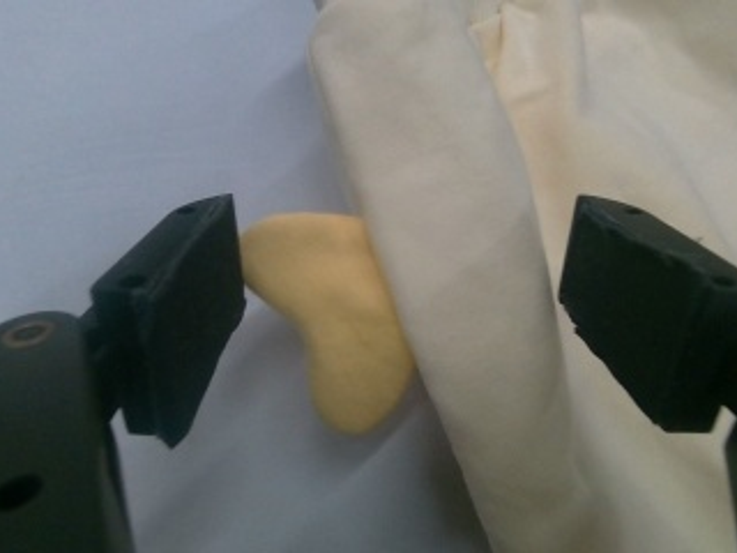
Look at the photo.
Question: Tell me the distance between the camera and the trousers at (x=480, y=277).
1) 95mm
2) 154mm
3) 58mm
Answer: 1)

Question: From the camera, how far is pixel (x=307, y=309)?
1) 139mm
2) 97mm
3) 68mm
Answer: 2)

Question: So how much further back is pixel (x=546, y=42) than pixel (x=429, y=231), then?
1) 44mm
2) 84mm
Answer: 1)

Question: How much distance lies between pixel (x=429, y=231) and the trousers at (x=480, y=277), point to point? (Unit: millimeters)
Answer: 13mm

Question: Where along the depth axis is pixel (x=546, y=455), counting from the camera?
1) 45mm
2) 92mm
Answer: 2)

Question: I'd like to know which is nearer the camera: pixel (x=406, y=455) or pixel (x=512, y=415).
1) pixel (x=512, y=415)
2) pixel (x=406, y=455)
Answer: 1)

Question: Where along the depth axis is pixel (x=715, y=305), counting from the camera?
1) 39mm
2) 71mm
Answer: 2)

